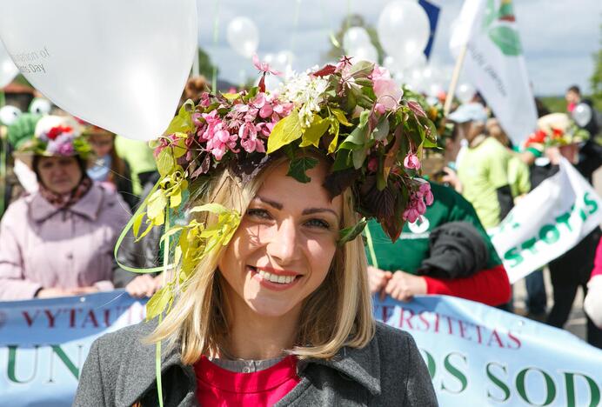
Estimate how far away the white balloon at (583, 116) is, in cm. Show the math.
Endpoints: (581, 102), (581, 127)
Actual size ≈ 27.4 cm
Apparent size = 127 − 102 = 25 px
Focal length ≈ 780 px
Depth = focal length × actual size ÷ apparent size = 780 × 27.4 ÷ 25 = 854.9 cm
